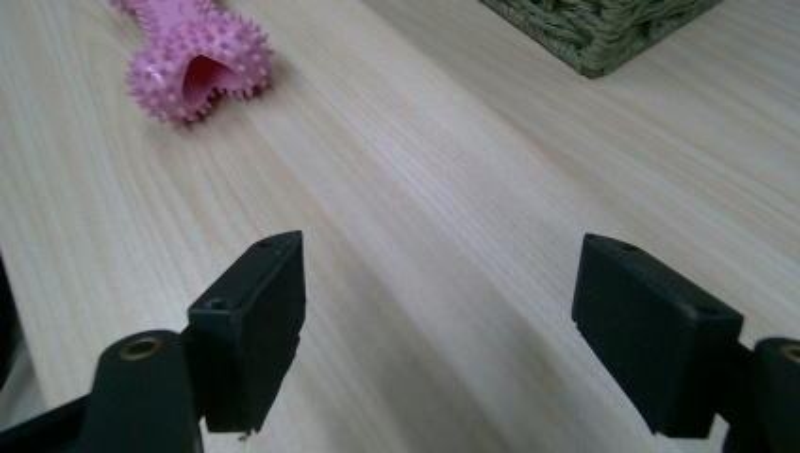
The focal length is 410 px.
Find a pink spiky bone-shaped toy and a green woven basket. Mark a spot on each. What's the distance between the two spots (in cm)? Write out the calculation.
Pink spiky bone-shaped toy: at (204, 59), depth ≈ 17.2 cm
Green woven basket: at (593, 33), depth ≈ 15.3 cm
Gap across the image ≈ 15.5 cm
Depth gap = 17.2 - 15.3 = 1.9 cm
Distance = sqrt(gap across the image^2 + depth gap^2) = sqrt(15.5^2 + 1.9^2) = 15.6 cm
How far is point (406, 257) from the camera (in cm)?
14.0
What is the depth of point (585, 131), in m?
0.157
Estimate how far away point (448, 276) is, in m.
0.136
